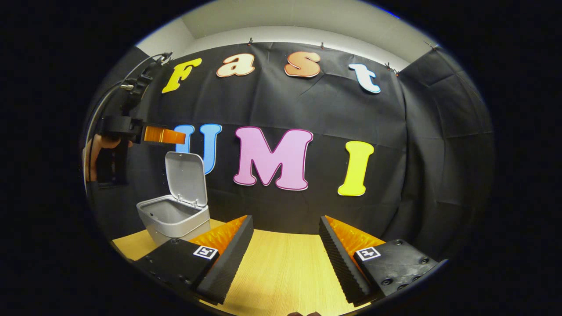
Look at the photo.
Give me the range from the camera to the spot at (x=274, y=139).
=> around 64cm
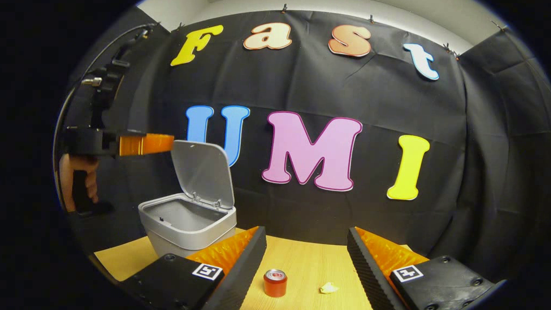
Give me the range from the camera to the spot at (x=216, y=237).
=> around 34cm
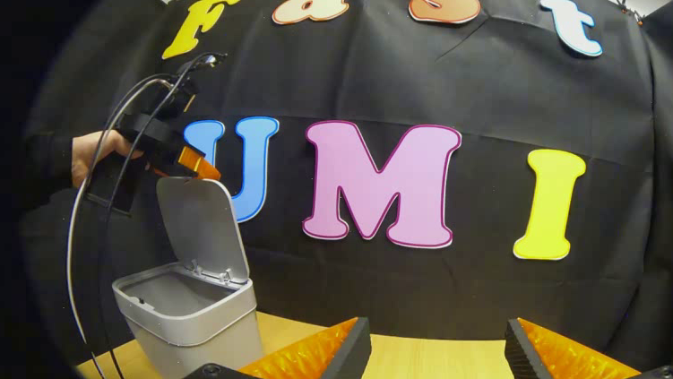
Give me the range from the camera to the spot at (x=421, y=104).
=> around 63cm
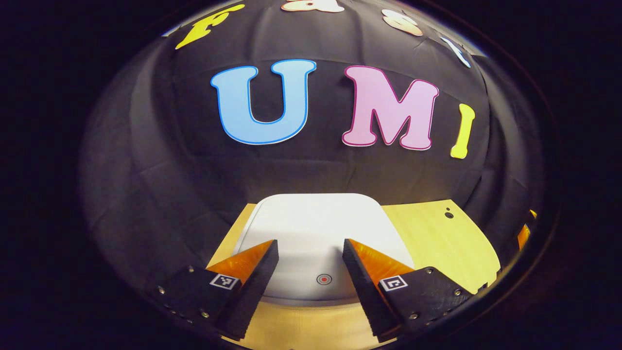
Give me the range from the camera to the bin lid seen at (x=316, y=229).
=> around 20cm
